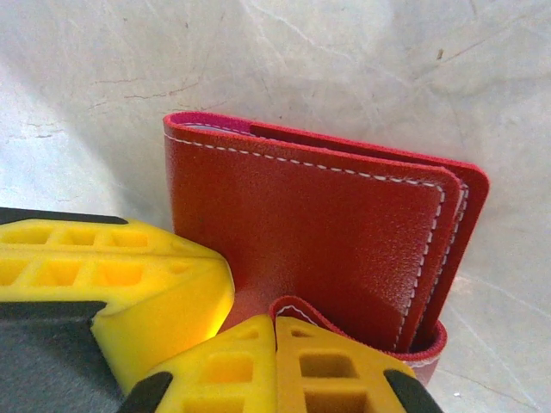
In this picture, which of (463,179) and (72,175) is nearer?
(463,179)

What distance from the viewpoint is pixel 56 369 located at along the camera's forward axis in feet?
0.21

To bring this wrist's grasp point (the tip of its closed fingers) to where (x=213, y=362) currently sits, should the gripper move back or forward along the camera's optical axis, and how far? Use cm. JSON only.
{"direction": "back", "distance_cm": 2.2}

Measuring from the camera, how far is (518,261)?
77mm

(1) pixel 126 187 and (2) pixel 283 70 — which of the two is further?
(1) pixel 126 187

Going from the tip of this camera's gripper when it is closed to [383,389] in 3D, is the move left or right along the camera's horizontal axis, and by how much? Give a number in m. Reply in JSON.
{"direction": "right", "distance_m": 0.018}

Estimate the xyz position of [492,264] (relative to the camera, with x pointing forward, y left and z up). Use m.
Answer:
(0.080, -0.053, -0.014)

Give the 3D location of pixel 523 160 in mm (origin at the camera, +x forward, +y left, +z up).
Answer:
(69, -52, 10)

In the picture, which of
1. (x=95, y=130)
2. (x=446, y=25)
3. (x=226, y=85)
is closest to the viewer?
(x=446, y=25)

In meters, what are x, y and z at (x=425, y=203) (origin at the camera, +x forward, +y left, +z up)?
(0.065, -0.030, 0.001)

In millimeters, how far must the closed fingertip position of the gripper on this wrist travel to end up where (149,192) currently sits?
65

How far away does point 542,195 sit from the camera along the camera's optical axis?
0.07 m

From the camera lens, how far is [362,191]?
6.9 centimetres

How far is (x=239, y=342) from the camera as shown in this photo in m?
0.07

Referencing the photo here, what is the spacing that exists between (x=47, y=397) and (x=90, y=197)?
84 millimetres

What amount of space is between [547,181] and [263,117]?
65 millimetres

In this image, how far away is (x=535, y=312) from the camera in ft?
0.26

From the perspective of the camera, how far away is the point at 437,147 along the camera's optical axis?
0.246 feet

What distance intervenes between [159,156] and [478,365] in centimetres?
11.2

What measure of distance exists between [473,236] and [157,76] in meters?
0.10

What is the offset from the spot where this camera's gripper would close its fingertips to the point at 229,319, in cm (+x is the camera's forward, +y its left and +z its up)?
(1.0, 1.4, 0.1)

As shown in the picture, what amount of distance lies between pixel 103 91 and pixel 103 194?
0.131ft

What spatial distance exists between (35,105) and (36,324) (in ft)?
0.33

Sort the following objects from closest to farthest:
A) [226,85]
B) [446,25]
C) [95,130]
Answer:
[446,25] → [226,85] → [95,130]

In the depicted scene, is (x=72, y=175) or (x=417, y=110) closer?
(x=417, y=110)

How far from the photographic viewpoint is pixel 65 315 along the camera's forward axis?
63 millimetres

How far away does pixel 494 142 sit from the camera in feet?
0.23
